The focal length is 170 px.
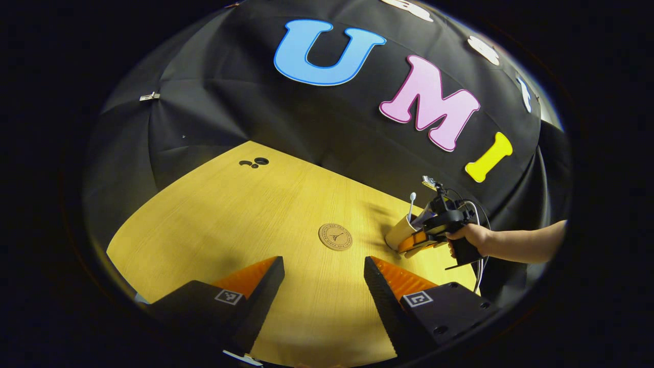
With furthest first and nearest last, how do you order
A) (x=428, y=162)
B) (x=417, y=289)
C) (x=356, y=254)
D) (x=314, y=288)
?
(x=428, y=162), (x=356, y=254), (x=314, y=288), (x=417, y=289)

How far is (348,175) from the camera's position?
67.3 centimetres

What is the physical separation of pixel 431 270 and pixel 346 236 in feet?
1.011

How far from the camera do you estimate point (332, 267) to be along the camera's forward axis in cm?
30.5

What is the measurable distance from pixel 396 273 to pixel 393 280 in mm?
12

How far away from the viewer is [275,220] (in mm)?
357

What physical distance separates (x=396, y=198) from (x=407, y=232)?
371 millimetres

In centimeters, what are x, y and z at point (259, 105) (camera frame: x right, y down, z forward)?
(-24.9, -34.5, 49.3)

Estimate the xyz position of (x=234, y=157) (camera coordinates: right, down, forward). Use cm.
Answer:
(-32.4, -12.3, 50.2)

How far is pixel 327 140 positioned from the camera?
0.577m

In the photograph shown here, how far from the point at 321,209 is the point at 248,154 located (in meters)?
0.366

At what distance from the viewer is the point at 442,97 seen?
1.227ft

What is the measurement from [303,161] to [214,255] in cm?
52.6

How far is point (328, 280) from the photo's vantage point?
0.274m

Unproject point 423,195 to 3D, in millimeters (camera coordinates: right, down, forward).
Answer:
(452, 37, 678)

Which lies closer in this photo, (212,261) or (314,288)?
(212,261)

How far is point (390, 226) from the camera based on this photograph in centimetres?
50.6

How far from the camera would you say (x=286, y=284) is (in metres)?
0.236

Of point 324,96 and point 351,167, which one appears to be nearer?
point 324,96

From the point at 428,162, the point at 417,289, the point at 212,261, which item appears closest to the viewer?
the point at 417,289

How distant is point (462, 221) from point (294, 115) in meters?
0.595

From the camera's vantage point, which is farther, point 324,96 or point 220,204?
point 324,96

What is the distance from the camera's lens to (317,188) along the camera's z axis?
53.5 centimetres
